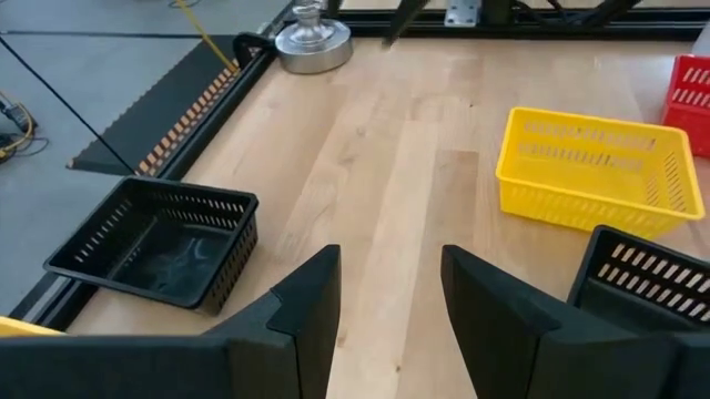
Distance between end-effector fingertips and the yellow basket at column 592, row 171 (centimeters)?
I'd put it at 35.8 centimeters.
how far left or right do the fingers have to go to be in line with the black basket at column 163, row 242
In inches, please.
Maybe 8.3 inches to the left.
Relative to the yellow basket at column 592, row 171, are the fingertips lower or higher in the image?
The fingertips are lower in the image.
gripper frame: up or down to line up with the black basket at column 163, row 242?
In the gripper's own frame, the vertical direction toward the black basket at column 163, row 242 is down.
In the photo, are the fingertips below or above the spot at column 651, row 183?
The fingertips appear below the spot at column 651, row 183 in the photo.
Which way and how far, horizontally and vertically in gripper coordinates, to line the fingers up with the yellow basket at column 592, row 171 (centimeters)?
Shift 23.5 centimeters to the right and 4.1 centimeters down.
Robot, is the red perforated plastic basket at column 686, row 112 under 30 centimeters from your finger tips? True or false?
false
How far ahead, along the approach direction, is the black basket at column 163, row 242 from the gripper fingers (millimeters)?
236 millimeters forward.
